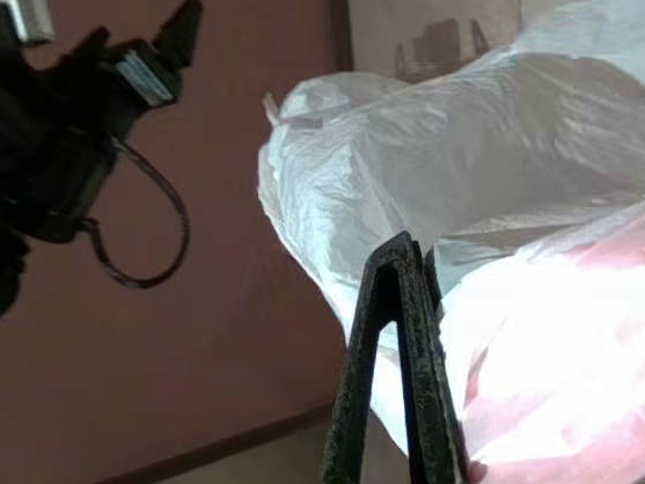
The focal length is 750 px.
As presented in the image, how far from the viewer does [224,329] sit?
1.03 meters

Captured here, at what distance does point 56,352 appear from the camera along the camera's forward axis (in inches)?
34.28

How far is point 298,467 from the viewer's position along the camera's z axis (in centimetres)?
112.2

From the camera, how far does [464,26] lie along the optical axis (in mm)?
1023

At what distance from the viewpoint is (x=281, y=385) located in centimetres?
109.7

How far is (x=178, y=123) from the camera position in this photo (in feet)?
3.23

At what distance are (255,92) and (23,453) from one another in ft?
1.81

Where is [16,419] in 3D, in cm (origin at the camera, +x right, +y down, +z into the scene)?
(-33.9, 19.7, 83.8)

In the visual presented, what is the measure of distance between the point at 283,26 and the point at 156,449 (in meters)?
0.61

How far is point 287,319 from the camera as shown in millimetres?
1106

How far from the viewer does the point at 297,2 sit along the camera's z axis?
112.5cm

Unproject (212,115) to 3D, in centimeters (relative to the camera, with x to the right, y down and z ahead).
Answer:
(-14.7, -16.7, 102.0)

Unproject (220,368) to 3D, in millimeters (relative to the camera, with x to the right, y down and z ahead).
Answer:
(-140, 173, 1023)

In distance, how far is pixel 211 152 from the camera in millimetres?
1019
